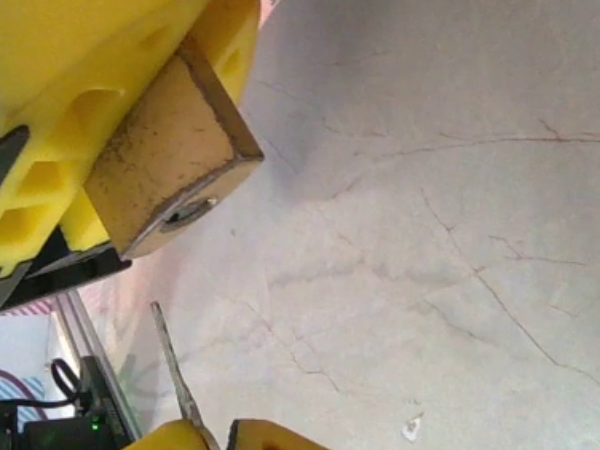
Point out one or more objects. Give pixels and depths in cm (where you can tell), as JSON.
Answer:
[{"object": "table", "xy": [508, 240], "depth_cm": 16.4}, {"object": "key", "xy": [181, 385]}, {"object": "padlock", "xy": [168, 169], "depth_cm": 9.2}]

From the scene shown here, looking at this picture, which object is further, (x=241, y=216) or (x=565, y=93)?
(x=241, y=216)

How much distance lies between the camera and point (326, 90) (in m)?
0.234

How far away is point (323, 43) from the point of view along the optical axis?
0.236 metres

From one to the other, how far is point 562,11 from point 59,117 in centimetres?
12.1

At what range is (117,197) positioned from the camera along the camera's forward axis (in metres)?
0.097

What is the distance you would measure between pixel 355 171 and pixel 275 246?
61 mm

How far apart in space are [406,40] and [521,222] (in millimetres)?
70

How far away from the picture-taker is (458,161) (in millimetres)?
178

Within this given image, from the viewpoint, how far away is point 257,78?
0.280 m

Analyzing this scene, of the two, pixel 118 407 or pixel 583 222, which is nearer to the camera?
pixel 583 222

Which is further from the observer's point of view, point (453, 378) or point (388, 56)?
point (388, 56)

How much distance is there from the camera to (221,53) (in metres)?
0.098

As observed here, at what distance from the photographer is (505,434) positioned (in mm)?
163

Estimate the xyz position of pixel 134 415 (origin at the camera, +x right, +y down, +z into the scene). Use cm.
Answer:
(-11.6, 13.4, 42.9)

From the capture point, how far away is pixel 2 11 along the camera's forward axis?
0.074m

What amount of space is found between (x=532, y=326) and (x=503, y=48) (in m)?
0.069

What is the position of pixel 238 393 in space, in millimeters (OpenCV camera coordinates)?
(-29, 79, 292)
